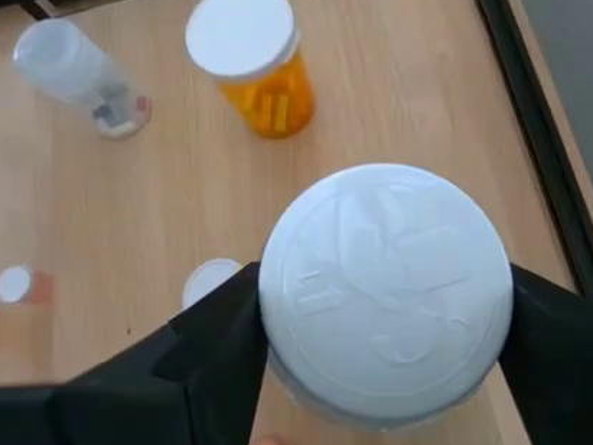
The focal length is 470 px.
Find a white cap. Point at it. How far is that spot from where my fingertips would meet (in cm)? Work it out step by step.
Where the fingertips would meet: pixel (387, 287), depth ≈ 10.9 cm
White cap: pixel (387, 283), depth ≈ 8.6 cm
Forward = object depth - fingertip depth = 8.6 - 10.9 = -2.3 cm
Right of the fingertips ≈ -0.2 cm
Down from the fingertips ≈ -0.5 cm
Distance = √(forward² + right² + down²) = √((-2.3)² + (-0.2)² + (-0.5)²) = 2.4 cm
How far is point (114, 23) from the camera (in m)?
0.28
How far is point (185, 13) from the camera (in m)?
0.27
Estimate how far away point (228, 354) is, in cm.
6.9
